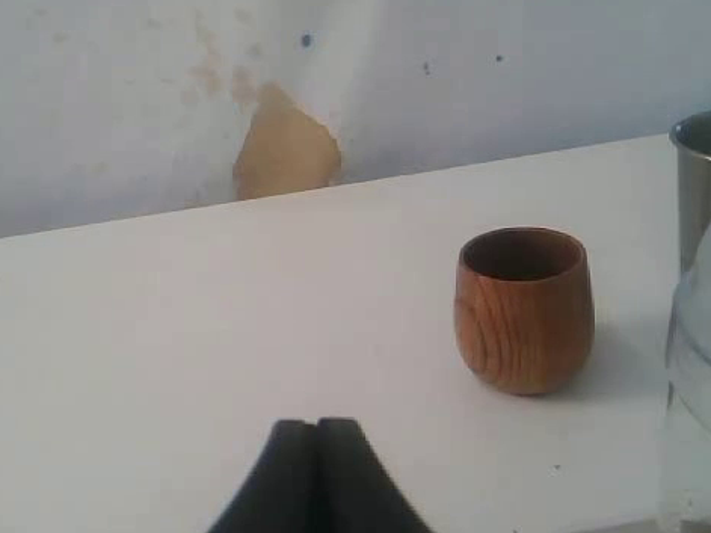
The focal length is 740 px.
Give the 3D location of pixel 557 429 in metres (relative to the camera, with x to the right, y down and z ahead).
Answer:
(0.105, 0.085, 0.399)

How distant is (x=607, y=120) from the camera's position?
0.78 meters

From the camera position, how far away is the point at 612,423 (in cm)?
39.8

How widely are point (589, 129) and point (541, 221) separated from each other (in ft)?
0.69

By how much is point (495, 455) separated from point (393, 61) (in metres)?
0.45

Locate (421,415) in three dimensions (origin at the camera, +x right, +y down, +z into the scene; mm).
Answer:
(37, 83, 417)

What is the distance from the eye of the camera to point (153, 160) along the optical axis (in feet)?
2.40

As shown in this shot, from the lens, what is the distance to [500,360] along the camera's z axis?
1.316ft

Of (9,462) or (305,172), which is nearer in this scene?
(9,462)

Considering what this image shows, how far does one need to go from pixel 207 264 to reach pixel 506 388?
0.29 m

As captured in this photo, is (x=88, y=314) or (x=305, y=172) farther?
(x=305, y=172)

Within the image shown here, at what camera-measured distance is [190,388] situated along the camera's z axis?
46.1 centimetres

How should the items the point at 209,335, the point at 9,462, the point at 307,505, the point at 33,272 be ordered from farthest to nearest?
the point at 33,272 → the point at 209,335 → the point at 9,462 → the point at 307,505

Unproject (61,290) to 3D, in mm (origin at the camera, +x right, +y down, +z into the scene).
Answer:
(-242, 20, 598)

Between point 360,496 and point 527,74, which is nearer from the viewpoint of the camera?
point 360,496

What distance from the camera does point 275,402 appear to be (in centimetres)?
44.0

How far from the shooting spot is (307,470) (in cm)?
9.6

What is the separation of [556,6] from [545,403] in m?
0.45

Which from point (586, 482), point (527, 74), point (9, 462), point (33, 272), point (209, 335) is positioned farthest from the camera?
point (527, 74)

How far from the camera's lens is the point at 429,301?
52.4cm

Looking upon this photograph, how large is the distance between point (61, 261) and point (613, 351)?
1.512 ft

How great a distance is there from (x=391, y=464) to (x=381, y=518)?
0.31 meters

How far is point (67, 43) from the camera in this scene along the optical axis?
0.67 metres
